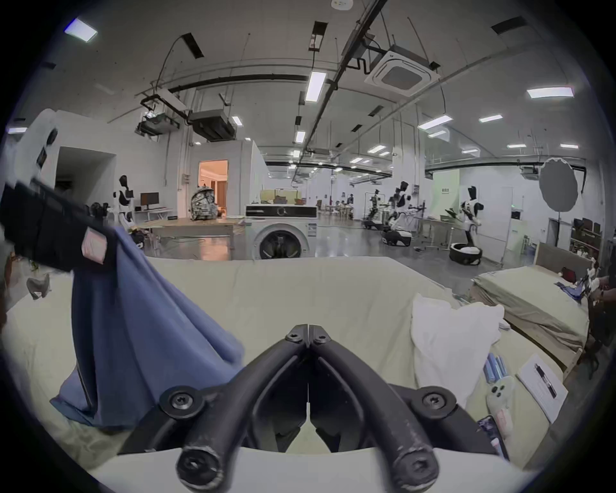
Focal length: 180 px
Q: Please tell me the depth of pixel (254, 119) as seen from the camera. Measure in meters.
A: ~6.632 meters
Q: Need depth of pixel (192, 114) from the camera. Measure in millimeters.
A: ~3663 millimeters
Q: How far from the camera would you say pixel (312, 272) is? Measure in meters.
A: ~0.782 meters
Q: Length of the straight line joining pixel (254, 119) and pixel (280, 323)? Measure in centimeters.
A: ~882.8 centimeters
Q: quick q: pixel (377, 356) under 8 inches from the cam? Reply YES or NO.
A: NO
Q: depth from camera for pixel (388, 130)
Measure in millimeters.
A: ~6131 millimeters
